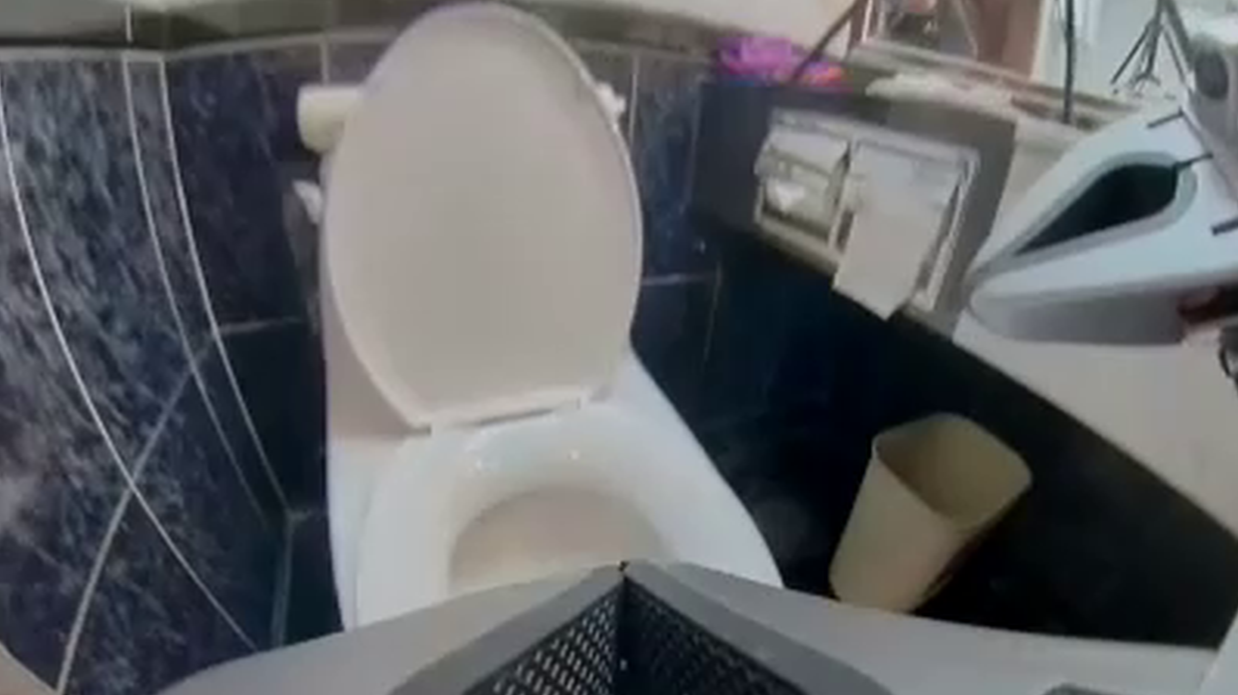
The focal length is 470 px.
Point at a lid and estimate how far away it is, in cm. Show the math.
Location: (482, 187)
Endpoints: (326, 231), (634, 190)
Apparent size = sqrt((634 - 326)**2 + (231 - 190)**2) = 311 px
Actual size ~ 34.2 cm
Distance from the camera = focal length * actual size / apparent size = 470 * 34.2 / 311 = 51.7 cm
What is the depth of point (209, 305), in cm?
58.8
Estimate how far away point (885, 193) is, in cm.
47.7
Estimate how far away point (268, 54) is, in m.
0.480
